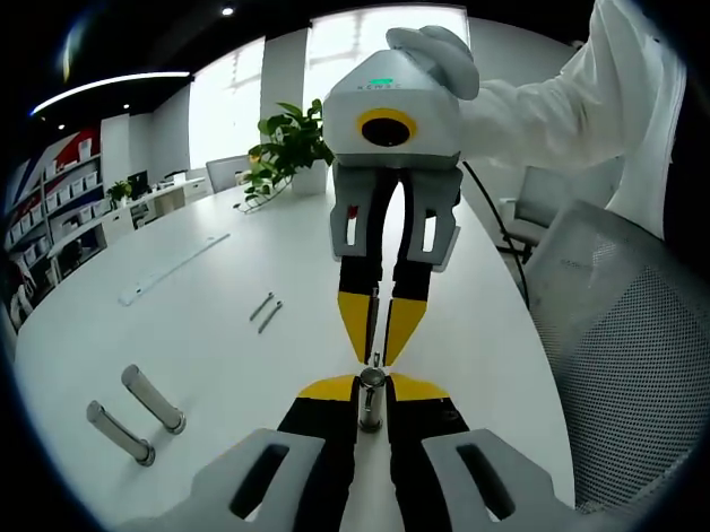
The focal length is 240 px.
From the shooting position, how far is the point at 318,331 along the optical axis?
0.235 meters

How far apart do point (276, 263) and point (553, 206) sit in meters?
1.929

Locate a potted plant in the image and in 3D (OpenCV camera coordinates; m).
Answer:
[287, 148], at (-0.228, -0.392, 0.707)

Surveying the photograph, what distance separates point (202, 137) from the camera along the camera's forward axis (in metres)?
2.816

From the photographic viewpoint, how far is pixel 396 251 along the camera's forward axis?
1.314 feet

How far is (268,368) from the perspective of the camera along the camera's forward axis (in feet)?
0.624

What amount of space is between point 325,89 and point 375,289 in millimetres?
2740

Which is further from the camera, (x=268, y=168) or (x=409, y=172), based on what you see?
(x=268, y=168)

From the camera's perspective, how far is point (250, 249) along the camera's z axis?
418 mm

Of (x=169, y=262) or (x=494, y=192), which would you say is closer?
(x=169, y=262)

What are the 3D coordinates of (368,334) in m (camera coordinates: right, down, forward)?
(0.008, 0.042, 0.141)

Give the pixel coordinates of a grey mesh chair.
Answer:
(624, 357)

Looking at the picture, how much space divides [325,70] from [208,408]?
9.518 feet

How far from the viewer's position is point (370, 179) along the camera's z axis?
0.142m

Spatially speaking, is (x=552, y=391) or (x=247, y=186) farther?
(x=247, y=186)

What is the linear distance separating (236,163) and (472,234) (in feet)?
5.438

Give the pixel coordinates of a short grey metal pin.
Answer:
(375, 359)

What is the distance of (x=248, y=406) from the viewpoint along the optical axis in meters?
0.154

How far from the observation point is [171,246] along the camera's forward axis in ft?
1.490

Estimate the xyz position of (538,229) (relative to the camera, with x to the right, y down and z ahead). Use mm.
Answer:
(1316, -271, 1334)
